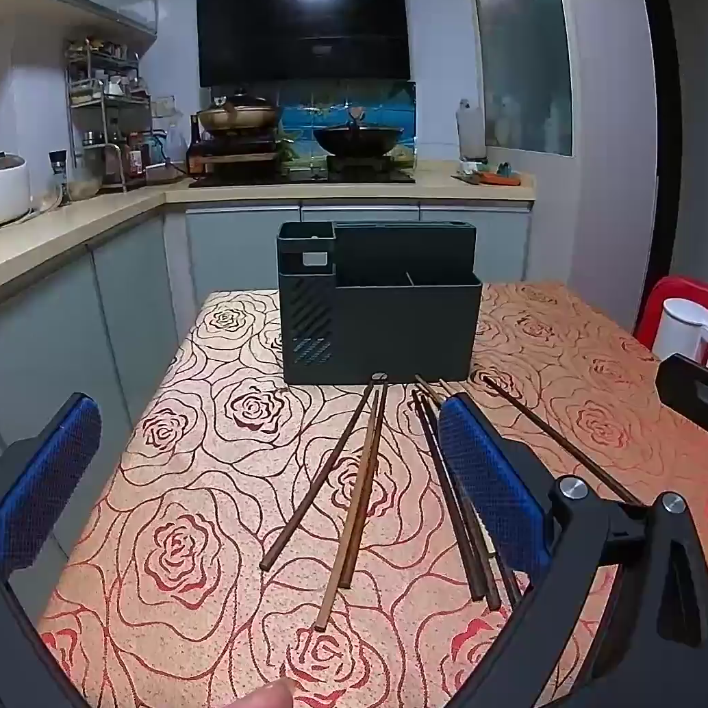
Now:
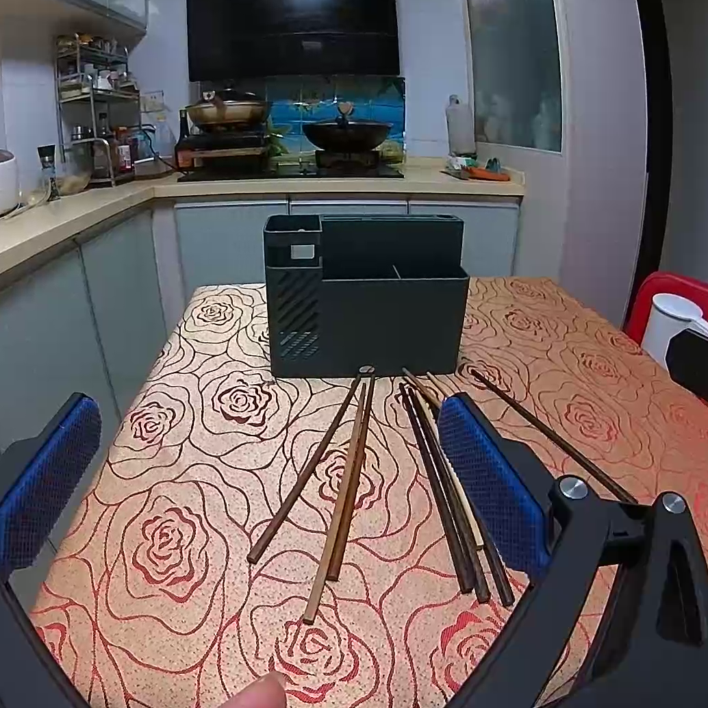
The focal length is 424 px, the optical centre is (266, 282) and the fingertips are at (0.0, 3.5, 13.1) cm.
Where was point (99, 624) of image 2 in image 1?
[110, 630]
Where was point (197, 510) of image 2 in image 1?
[209, 517]
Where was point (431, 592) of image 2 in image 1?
[442, 599]
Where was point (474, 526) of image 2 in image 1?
[484, 533]
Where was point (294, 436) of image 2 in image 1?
[307, 443]
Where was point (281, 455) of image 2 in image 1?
[293, 462]
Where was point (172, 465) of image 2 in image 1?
[184, 472]
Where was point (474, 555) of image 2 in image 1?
[485, 563]
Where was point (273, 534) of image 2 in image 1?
[286, 542]
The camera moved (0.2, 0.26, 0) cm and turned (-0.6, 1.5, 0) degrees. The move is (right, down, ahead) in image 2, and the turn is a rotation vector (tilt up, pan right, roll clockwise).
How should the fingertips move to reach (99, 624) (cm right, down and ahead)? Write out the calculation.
Same point in image 1: (110, 630)
Lens distortion: too large to triangulate
Depth ≈ 18.3 cm
Right of the camera ≈ -10.4 cm
Down from the camera ≈ 21.3 cm
Offset = (right, down, depth) − fingertips = (-10.4, 21.3, 18.3) − (0.0, 3.5, 13.1) = (-10.4, 17.8, 5.2) cm
Between the fingers? no
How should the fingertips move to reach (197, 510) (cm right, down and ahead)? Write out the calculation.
Same point in image 1: (209, 517)
Lens distortion: too large to triangulate
Depth ≈ 28.5 cm
Right of the camera ≈ -5.2 cm
Down from the camera ≈ 17.3 cm
Offset = (right, down, depth) − fingertips = (-5.2, 17.3, 28.5) − (0.0, 3.5, 13.1) = (-5.2, 13.8, 15.4) cm
Between the fingers? no
